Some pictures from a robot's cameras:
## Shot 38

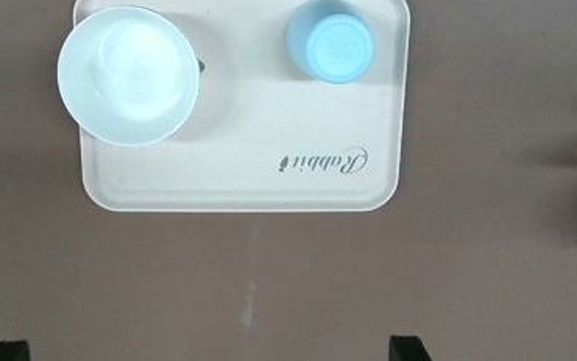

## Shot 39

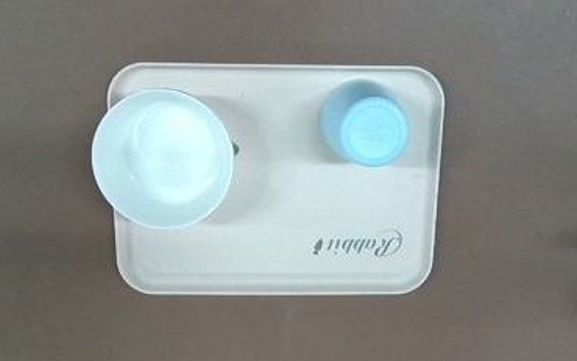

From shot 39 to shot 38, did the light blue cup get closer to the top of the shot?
yes
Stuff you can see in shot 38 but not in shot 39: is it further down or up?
down
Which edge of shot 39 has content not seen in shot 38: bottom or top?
top
